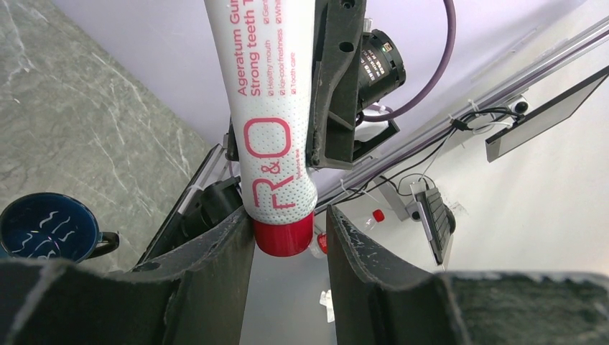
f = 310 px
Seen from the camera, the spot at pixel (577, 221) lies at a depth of 1058mm.
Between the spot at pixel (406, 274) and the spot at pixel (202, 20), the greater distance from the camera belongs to the spot at pixel (202, 20).
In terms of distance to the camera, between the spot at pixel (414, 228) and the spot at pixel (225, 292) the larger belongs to the spot at pixel (414, 228).
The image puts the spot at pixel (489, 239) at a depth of 1178mm.
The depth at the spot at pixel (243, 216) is 123mm.
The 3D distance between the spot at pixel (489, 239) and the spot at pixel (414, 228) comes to 325mm.
